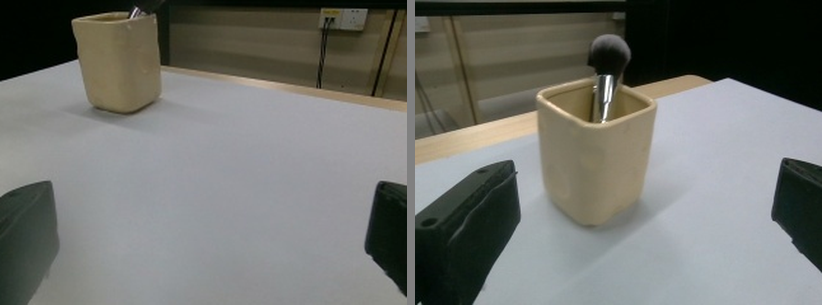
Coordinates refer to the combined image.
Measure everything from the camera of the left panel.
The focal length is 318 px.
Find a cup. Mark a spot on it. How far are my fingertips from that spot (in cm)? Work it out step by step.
Where the fingertips would meet: pixel (206, 188), depth ≈ 11.2 cm
Cup: pixel (116, 64), depth ≈ 36.1 cm
Ahead = object depth - fingertip depth = 36.1 - 11.2 = 24.9 cm
Right of the fingertips ≈ -8.4 cm
Down from the fingertips ≈ -12.6 cm
Total distance = sqrt(ahead^2 + right^2 + down^2) = sqrt(24.9^2 + (-8.4)^2 + (-12.6)^2) = 29.1 cm
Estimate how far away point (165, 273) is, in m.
0.19
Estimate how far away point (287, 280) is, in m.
0.18
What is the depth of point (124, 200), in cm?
24.8
